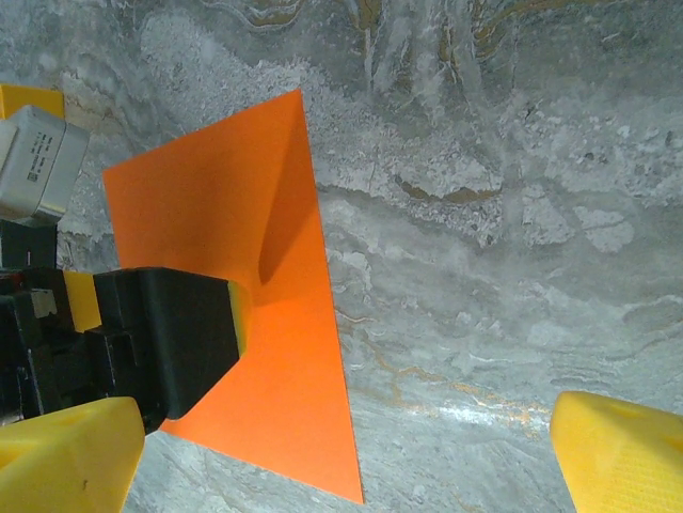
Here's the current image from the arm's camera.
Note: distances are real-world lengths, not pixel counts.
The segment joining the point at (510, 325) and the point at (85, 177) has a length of 32 centimeters.
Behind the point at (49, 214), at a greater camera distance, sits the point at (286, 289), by 4 centimeters.
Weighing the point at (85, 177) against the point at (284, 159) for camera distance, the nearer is the point at (284, 159).
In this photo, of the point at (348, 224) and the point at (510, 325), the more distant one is the point at (348, 224).
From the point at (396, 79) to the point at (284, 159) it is 6 centimeters.
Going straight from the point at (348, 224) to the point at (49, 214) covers 12 centimeters.
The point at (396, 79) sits 15 centimeters from the camera.
